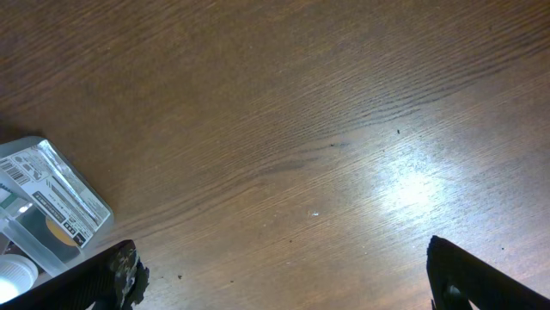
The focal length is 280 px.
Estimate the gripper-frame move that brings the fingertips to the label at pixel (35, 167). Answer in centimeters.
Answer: 19.7 centimeters to the left, then 3.4 centimeters down, then 13.0 centimeters forward.
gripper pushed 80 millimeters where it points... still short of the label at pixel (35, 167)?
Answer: yes
